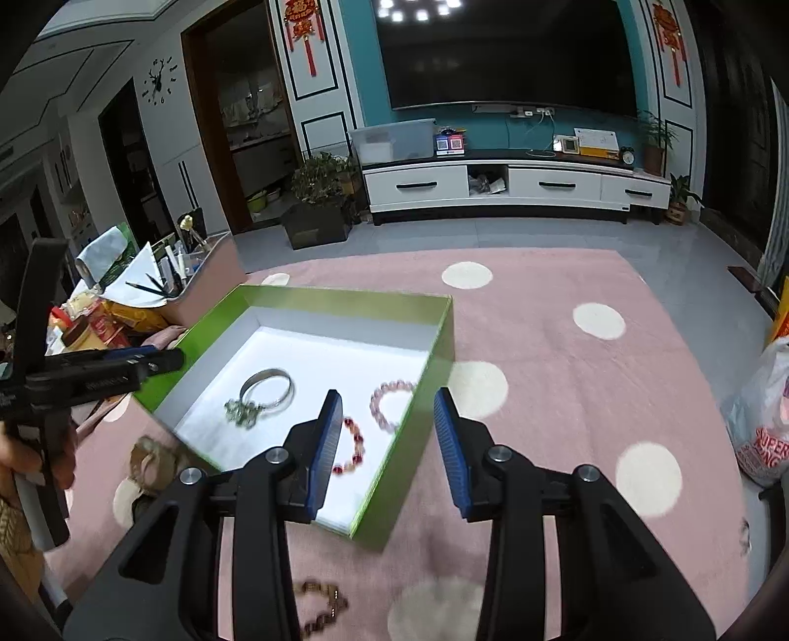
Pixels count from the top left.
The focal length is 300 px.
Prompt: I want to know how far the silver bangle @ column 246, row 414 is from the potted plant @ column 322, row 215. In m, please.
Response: 1.606 m

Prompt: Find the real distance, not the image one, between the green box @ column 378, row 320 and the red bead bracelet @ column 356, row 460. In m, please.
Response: 0.142 m

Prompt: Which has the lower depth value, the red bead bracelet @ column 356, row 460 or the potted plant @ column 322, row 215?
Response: the red bead bracelet

